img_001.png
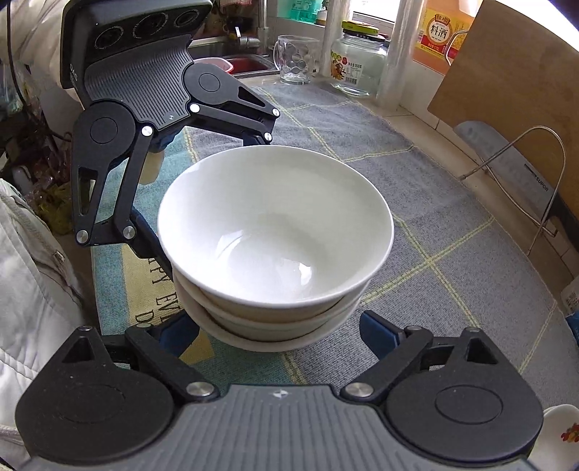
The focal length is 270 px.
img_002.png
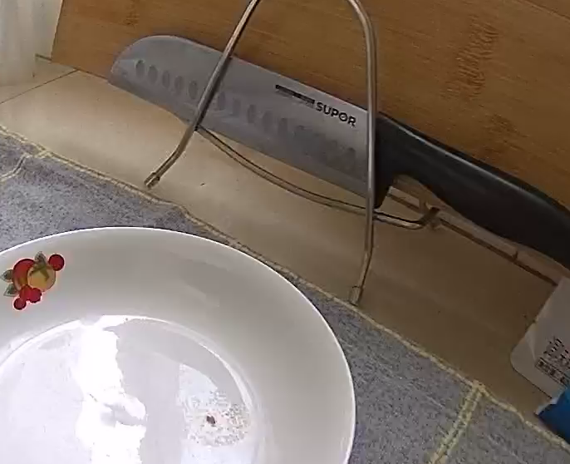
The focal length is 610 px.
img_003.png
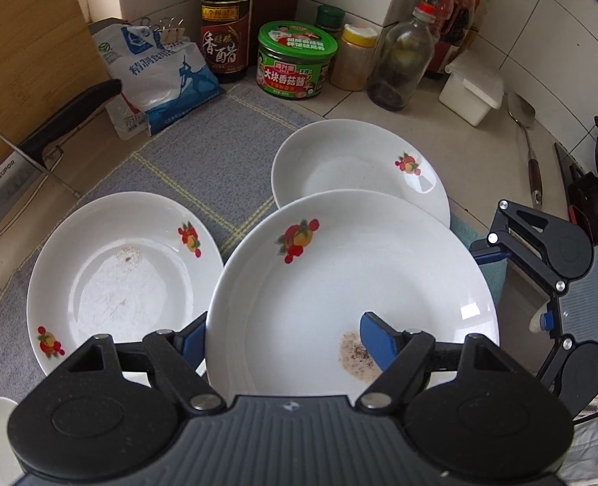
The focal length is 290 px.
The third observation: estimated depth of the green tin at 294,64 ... 30.6 cm
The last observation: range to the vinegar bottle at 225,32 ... 28.4 cm
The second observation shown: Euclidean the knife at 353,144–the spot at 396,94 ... 3.4 cm
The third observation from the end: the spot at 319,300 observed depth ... 8.7 cm
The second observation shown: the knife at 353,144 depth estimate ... 31.3 cm
